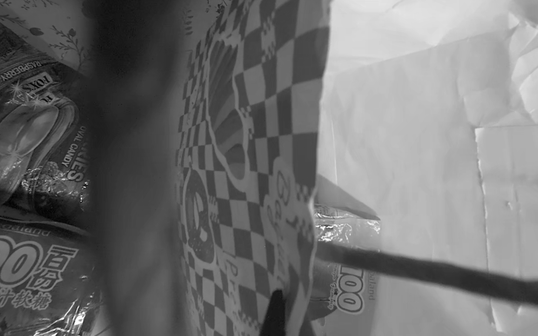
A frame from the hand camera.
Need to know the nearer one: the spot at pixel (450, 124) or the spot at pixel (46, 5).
The spot at pixel (450, 124)
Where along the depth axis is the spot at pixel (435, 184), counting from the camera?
223 mm
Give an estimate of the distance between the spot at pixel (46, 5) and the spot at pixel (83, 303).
261 mm
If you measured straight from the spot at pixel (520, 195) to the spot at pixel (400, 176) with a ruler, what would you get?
81 mm
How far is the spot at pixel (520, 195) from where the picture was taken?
186 mm
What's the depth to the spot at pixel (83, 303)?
234 mm
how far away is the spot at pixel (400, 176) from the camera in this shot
241 mm
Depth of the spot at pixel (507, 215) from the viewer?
192 mm
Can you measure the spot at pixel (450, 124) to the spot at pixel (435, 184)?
48 mm
